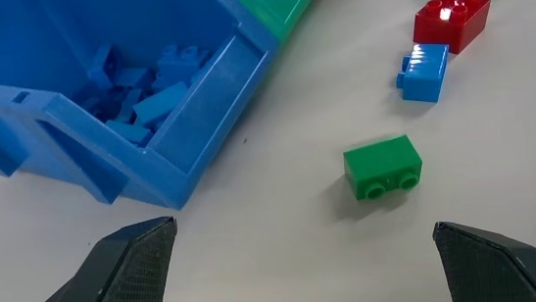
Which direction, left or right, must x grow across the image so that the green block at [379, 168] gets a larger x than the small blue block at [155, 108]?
Right
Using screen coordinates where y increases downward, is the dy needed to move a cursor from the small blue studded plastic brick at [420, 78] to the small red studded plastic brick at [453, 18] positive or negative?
Negative
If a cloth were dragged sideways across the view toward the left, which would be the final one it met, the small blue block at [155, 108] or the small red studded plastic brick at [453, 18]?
The small blue block
